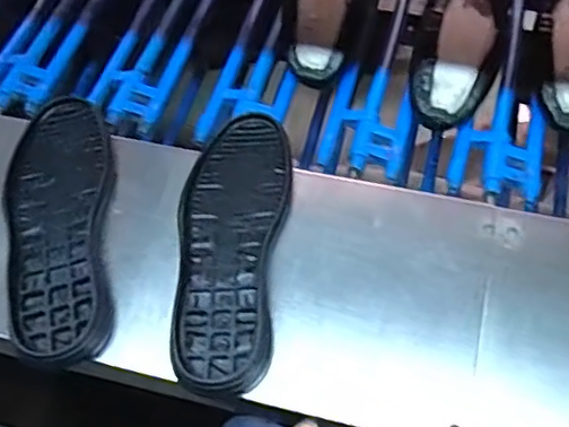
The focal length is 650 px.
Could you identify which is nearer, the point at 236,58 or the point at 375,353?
the point at 375,353

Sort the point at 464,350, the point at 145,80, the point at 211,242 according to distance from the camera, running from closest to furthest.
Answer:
the point at 464,350, the point at 211,242, the point at 145,80

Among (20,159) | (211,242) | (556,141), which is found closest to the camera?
(211,242)

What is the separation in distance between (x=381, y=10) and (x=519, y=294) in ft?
1.50

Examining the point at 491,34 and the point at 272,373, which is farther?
the point at 491,34

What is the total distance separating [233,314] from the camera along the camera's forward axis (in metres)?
0.57

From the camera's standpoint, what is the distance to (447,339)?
1.802 feet

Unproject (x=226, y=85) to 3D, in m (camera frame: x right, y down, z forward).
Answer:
(-0.068, -0.151, 0.770)

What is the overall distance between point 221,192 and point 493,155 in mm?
288

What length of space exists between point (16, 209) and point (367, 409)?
1.248 feet

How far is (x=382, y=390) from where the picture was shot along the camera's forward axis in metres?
0.54

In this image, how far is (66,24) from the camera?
33.84 inches

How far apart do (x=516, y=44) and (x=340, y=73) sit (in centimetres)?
21.7

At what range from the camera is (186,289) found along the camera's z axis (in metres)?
0.58

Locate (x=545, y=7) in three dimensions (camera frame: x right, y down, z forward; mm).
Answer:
(290, -229, 709)

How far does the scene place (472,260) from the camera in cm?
58.7

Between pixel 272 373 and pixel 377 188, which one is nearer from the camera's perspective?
pixel 272 373

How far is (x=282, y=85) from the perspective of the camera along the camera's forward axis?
769mm

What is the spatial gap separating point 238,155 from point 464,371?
30.1 centimetres

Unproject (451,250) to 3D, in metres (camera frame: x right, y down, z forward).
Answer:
(0.154, 0.034, 0.595)

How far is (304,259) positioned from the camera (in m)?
0.60

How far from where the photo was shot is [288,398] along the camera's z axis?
0.54m

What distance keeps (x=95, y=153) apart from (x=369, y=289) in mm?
317
